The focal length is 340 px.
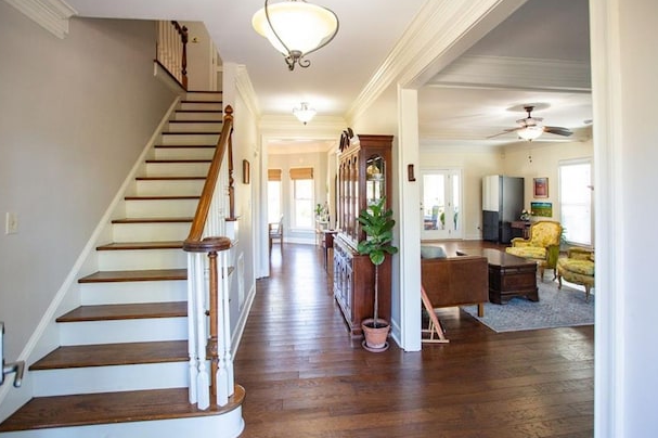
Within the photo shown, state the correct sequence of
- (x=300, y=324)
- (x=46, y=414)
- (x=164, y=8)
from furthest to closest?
(x=300, y=324) → (x=164, y=8) → (x=46, y=414)

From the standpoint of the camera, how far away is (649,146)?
1.07 metres

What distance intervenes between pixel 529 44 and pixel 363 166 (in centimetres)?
177

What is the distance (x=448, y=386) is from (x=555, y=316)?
7.46ft

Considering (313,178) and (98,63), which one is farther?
(313,178)

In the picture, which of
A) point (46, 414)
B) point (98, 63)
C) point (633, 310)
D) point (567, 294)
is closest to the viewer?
point (633, 310)

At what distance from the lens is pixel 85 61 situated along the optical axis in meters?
2.66

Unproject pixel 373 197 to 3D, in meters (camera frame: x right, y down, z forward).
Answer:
(0.48, -0.23, 3.63)

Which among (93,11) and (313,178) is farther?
(313,178)

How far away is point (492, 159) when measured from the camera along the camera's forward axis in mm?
10164

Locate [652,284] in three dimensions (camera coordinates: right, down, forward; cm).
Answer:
(104, 21, 108)

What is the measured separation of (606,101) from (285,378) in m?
2.63

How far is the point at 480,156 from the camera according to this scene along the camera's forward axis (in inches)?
398

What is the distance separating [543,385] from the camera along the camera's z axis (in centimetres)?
257

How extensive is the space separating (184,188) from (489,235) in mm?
8690

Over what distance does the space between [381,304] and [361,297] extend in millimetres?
220

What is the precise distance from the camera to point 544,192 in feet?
28.0

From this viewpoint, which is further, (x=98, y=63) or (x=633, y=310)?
(x=98, y=63)

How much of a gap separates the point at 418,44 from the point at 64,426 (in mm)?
3355

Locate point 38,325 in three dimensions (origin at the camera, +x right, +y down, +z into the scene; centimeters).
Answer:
(-183, 67, 217)

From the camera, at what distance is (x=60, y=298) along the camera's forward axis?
237cm

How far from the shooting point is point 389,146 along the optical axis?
3.47 m

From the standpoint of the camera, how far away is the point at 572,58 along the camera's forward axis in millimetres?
3186
